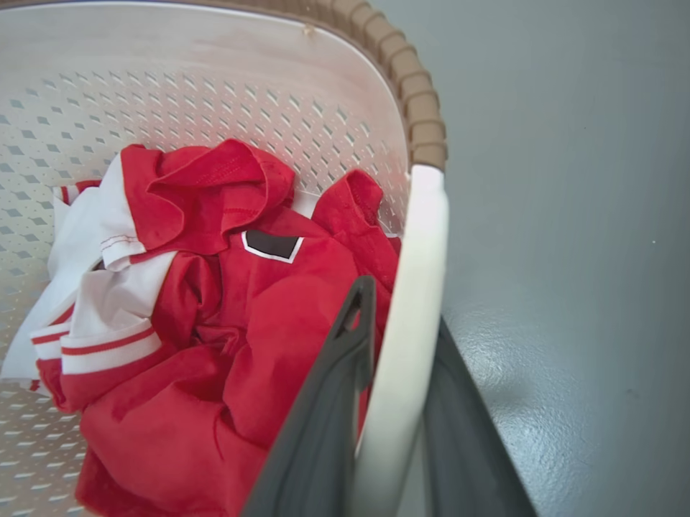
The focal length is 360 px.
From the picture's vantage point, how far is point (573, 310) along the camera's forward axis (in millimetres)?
193

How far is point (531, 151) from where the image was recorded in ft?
0.725

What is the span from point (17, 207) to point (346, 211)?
0.210 meters

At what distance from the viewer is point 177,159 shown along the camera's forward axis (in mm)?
222

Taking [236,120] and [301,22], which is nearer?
[301,22]

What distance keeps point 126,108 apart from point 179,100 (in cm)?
3.9

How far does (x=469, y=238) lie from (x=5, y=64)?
267 millimetres

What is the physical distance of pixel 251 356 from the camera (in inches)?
6.57

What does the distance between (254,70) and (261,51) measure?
0.013 m

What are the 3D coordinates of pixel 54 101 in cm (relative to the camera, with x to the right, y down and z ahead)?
(-16.1, -8.7, 20.0)

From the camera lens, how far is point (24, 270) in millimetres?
229

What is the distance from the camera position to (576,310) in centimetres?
19.2

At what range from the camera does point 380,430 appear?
6.3cm

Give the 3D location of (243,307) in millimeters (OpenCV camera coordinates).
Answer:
(-58, 28, 208)

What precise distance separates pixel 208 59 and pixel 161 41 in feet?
0.070

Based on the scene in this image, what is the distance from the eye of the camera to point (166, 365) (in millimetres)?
182

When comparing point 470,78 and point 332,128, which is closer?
point 332,128

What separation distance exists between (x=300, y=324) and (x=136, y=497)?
112 mm

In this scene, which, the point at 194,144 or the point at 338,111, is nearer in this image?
the point at 338,111

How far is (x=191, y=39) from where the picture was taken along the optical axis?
15.4cm

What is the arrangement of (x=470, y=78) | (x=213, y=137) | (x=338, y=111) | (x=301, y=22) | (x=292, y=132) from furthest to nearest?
(x=470, y=78), (x=213, y=137), (x=292, y=132), (x=338, y=111), (x=301, y=22)

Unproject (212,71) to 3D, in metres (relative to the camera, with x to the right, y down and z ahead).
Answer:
(-0.062, -0.088, 0.168)

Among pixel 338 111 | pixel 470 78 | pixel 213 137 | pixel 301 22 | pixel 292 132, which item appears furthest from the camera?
pixel 470 78
